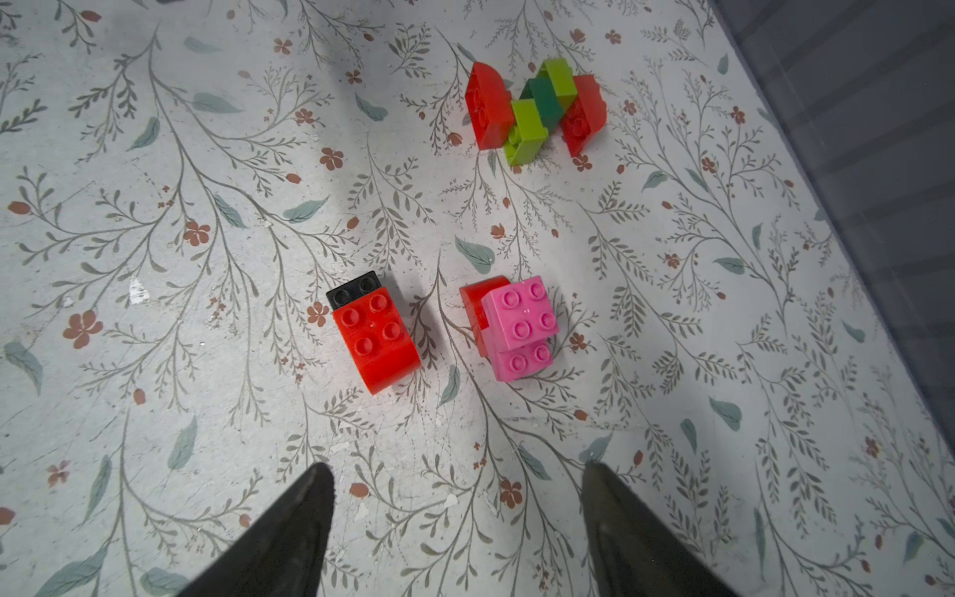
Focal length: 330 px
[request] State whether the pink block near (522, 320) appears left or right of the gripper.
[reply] For alignment with the pink block near (522, 320), the direction of travel is right.
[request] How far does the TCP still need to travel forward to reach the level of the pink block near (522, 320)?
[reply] Projected onto the approach axis, the distance from the fingertips to the pink block near (522, 320) comes to 9.0 cm.
